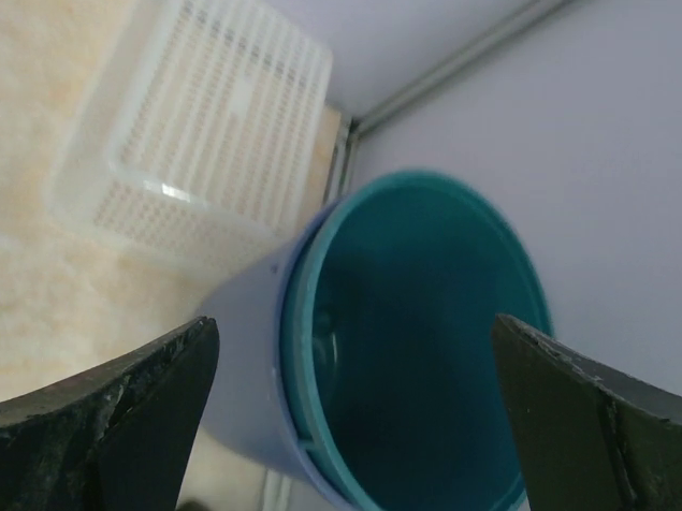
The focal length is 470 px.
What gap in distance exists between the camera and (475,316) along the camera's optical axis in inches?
16.04

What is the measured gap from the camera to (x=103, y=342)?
468 mm

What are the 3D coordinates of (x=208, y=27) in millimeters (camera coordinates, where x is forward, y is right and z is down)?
(505, -141, -245)

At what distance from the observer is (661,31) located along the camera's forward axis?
0.40m

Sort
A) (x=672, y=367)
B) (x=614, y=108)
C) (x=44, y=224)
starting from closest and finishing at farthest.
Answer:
(x=672, y=367), (x=614, y=108), (x=44, y=224)

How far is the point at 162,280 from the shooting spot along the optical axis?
1.686 ft

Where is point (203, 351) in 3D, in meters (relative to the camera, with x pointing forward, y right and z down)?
(0.134, -0.039, 0.027)

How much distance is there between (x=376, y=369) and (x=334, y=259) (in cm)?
12.3

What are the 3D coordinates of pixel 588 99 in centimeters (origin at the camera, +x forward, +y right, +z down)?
(43.3, 23.8, -15.1)

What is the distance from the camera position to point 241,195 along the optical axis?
1.572 feet

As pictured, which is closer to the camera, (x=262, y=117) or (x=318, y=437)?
(x=318, y=437)

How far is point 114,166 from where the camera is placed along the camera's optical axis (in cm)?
41.2

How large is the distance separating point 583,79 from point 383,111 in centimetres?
32.1

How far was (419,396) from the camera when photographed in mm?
426

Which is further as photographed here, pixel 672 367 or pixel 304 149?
pixel 304 149

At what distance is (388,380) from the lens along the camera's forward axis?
46.3 centimetres

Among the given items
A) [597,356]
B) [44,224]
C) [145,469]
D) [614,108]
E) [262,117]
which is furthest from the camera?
[262,117]

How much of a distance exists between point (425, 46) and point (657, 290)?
43.6 centimetres

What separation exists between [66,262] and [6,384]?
0.389 ft

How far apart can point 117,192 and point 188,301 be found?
5.75 inches

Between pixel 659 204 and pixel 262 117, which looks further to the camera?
pixel 262 117

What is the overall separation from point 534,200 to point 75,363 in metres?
0.47

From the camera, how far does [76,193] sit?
45.4cm
